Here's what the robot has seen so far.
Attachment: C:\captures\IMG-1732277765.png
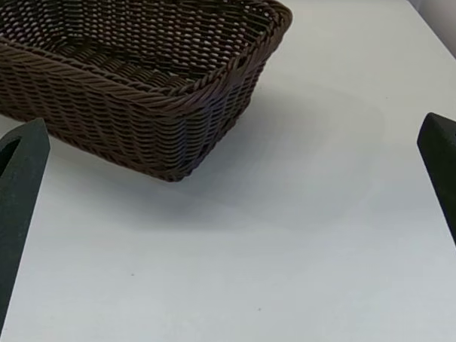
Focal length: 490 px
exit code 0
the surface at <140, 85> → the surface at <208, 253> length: 126 millimetres.
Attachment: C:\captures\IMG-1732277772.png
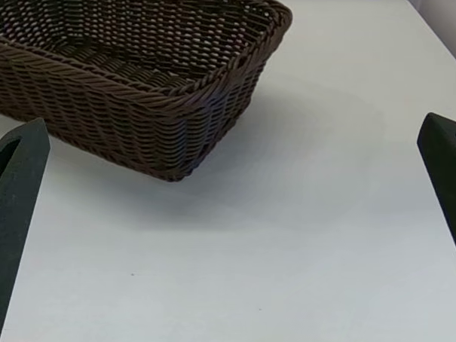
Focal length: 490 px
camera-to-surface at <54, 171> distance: 404 millimetres.
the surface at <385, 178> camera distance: 409 millimetres.
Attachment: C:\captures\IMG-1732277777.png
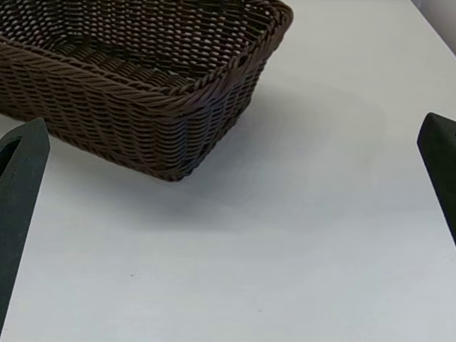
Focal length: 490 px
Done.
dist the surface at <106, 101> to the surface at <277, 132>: 170 millimetres.
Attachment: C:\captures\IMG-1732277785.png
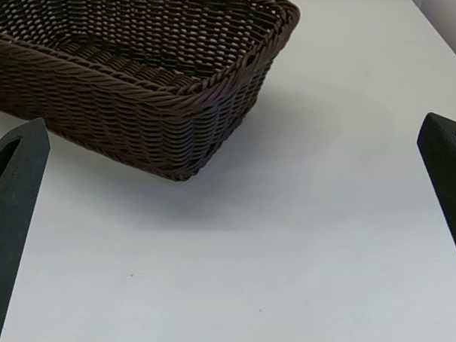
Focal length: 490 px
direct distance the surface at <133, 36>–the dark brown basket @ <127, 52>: 22 millimetres.
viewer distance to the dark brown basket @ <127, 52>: 543 millimetres.
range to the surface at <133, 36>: 530 millimetres.
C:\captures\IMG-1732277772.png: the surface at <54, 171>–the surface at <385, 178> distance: 275 millimetres.
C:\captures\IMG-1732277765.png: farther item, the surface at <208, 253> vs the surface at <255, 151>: The surface at <255, 151>.
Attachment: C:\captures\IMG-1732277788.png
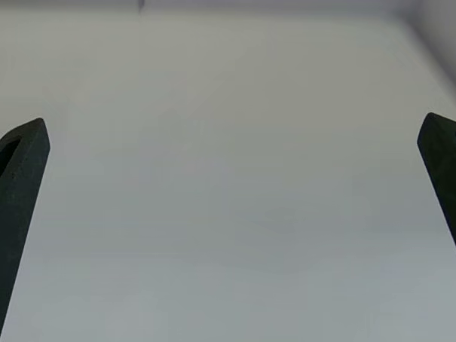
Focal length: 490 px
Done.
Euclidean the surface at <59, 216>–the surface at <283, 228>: 172 millimetres.
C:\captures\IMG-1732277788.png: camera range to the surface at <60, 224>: 364 millimetres.
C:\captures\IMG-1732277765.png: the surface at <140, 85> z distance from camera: 333 millimetres.
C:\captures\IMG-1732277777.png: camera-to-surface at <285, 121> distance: 468 millimetres.
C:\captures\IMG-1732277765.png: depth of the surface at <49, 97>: 391 millimetres.
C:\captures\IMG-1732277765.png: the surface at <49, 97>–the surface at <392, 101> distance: 331 millimetres.
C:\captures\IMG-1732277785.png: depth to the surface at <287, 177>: 406 millimetres.
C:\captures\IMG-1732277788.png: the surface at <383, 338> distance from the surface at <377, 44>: 436 millimetres.
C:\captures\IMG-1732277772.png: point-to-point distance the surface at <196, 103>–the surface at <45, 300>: 162 millimetres.
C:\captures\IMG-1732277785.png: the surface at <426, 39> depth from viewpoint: 611 millimetres.
